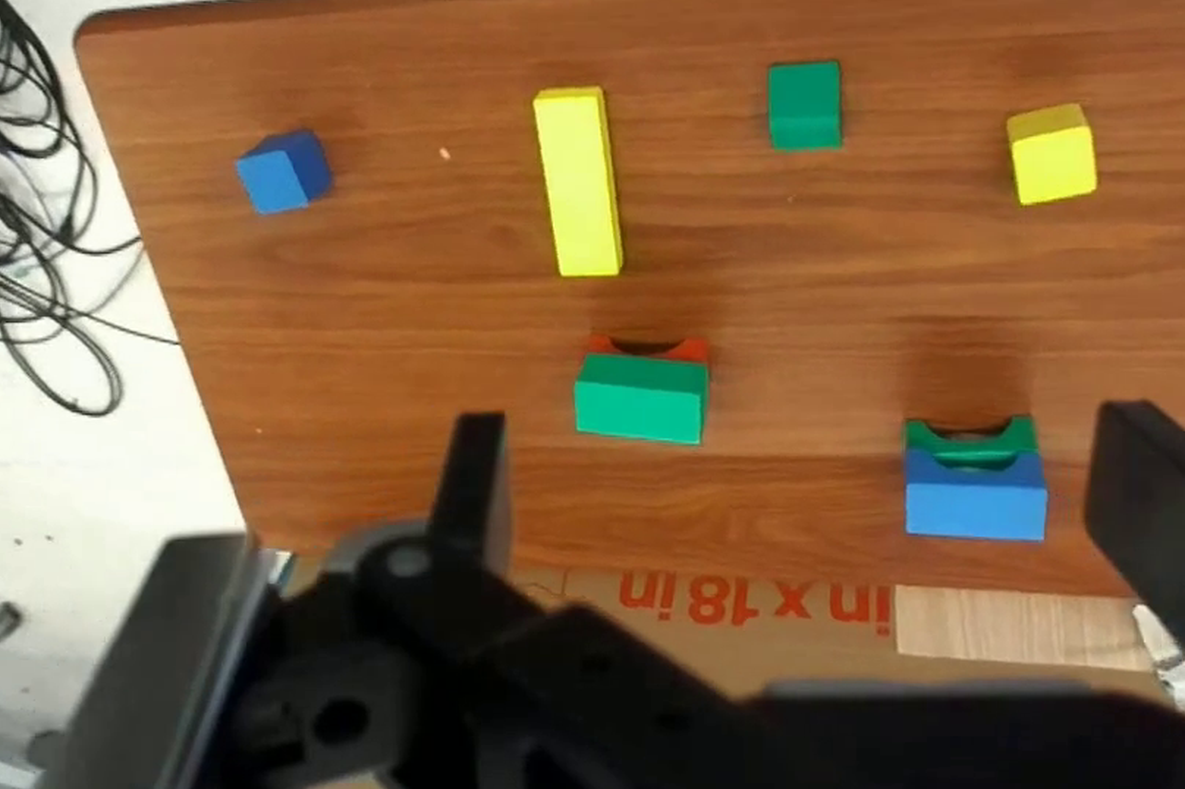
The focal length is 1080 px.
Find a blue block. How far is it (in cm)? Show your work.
Position in the image: (286, 173)
Endpoints: (245, 185), (324, 159)
Size in the image = √((324 − 245)² + (185 − 159)²) = 83 px
True size ≈ 4.0 cm
Depth = focal length × true size ÷ size in the image = 1080 × 4.0 ÷ 83 = 52.0 cm
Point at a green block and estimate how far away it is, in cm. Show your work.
Position in the image: (801, 85)
Endpoints: (803, 64), (805, 150)
Size in the image = √((805 − 803)² + (150 − 64)²) = 86 px
True size ≈ 3.7 cm
Depth = focal length × true size ÷ size in the image = 1080 × 3.7 ÷ 86 = 46.5 cm
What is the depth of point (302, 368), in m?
0.619
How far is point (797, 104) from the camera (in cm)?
45.9
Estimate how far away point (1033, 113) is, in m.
0.452
